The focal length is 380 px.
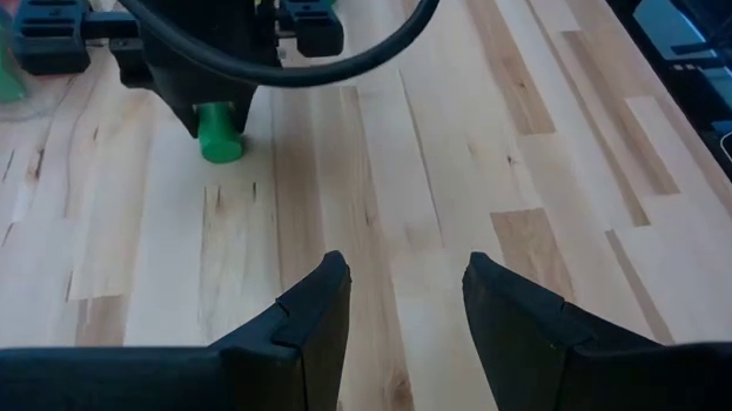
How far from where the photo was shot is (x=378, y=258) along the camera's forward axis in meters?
0.28

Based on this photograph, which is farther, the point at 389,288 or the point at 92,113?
the point at 92,113

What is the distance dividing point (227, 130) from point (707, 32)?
2.33 m

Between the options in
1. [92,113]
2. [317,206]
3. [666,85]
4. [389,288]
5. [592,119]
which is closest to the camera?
[389,288]

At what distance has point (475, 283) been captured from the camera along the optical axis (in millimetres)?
94

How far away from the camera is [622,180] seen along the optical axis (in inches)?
12.77

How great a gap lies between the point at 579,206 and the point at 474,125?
11.2 centimetres

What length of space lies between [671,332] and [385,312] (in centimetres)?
20.4

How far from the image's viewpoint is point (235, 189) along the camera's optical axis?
0.29 m

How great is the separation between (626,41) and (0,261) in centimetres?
60.0

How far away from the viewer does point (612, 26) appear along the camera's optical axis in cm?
42.6

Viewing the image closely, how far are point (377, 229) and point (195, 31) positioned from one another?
172 millimetres

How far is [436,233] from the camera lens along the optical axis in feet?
0.95

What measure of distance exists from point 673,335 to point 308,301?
0.30m

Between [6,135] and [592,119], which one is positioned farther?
[592,119]

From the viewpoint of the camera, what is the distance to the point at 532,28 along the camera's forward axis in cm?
41.5

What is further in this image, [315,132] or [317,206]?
[315,132]

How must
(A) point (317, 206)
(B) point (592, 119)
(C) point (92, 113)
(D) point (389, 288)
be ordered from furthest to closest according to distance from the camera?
(B) point (592, 119), (C) point (92, 113), (A) point (317, 206), (D) point (389, 288)

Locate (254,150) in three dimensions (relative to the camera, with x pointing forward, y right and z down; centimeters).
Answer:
(31.3, -9.1, -4.5)

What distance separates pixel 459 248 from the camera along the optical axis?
28.4cm

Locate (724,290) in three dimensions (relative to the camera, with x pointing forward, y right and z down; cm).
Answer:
(28.2, 27.2, 6.5)

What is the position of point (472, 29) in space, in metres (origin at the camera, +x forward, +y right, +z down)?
(0.406, 0.115, -0.189)

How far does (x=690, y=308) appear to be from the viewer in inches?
10.77
